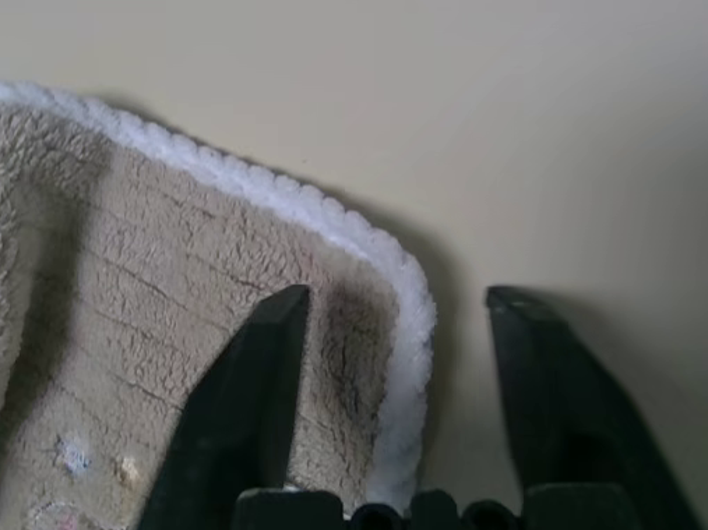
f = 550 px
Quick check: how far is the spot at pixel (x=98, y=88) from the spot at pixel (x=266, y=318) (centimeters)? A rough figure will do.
11 centimeters.

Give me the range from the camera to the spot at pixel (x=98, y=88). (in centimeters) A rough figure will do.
16 centimeters.

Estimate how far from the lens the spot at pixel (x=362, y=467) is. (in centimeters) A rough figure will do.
12 centimeters.

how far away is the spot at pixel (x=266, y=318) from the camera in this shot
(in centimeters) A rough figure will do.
10 centimeters.

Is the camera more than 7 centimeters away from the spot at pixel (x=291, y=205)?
Yep.

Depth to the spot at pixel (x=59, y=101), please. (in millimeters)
147 millimeters.

